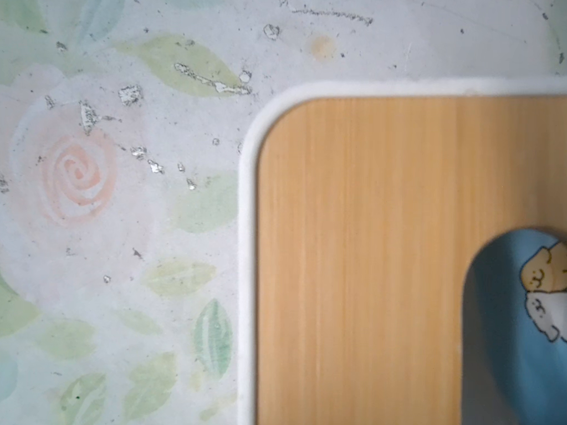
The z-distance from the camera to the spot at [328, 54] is 7.9 in.
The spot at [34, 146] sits 8.7 in from the camera.
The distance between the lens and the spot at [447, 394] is 2.5 in.
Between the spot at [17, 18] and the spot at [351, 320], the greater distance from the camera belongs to the spot at [17, 18].
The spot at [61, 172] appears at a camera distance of 8.6 in.
